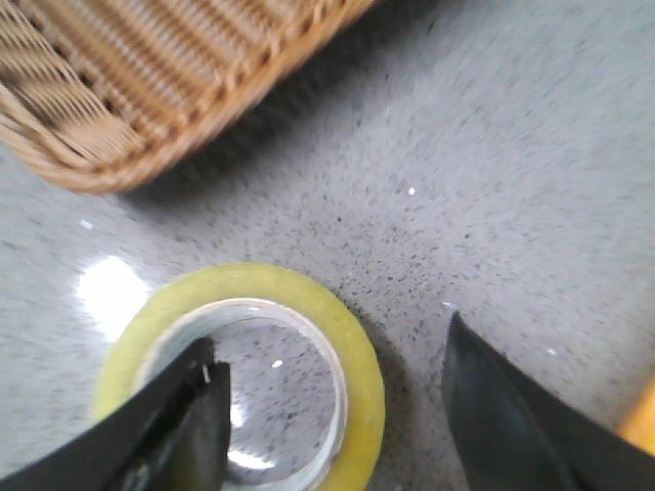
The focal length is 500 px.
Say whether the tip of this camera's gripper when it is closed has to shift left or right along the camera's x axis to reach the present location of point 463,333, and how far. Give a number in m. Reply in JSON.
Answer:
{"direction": "right", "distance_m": 0.027}

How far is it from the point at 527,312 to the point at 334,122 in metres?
0.140

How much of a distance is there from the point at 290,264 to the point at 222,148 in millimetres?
72

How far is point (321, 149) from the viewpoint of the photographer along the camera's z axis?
0.270m

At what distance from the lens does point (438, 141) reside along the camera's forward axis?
273mm

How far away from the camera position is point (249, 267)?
0.205 metres

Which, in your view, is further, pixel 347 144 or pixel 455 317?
pixel 347 144

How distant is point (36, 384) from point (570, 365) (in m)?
0.254

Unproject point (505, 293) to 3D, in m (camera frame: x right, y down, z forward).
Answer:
(0.091, 0.030, 0.254)

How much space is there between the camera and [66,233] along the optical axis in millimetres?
254

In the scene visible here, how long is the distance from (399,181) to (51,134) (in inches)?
6.37

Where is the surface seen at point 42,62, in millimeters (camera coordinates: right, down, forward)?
(-125, -76, 225)

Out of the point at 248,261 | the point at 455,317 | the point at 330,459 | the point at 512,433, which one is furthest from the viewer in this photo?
the point at 248,261

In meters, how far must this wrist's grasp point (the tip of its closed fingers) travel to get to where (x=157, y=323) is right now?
0.107

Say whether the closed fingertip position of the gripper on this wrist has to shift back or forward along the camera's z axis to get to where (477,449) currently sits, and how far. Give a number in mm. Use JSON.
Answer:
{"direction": "back", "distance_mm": 21}

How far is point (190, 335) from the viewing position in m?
0.212

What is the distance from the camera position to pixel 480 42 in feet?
0.948

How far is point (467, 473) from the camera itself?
10.2 cm

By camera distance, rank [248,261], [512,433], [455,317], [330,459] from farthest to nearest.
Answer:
1. [248,261]
2. [455,317]
3. [330,459]
4. [512,433]

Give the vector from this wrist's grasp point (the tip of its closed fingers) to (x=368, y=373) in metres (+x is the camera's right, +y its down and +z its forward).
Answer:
(0.014, 0.023, 0.080)

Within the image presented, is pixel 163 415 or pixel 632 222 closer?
pixel 163 415

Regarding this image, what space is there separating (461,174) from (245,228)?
118mm

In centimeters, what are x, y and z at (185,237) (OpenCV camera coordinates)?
(-7.0, 0.2, 25.6)

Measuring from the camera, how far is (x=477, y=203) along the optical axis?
0.266 m

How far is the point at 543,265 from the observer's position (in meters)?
0.258

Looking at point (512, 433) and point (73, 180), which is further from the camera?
point (73, 180)

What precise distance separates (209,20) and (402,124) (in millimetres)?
117
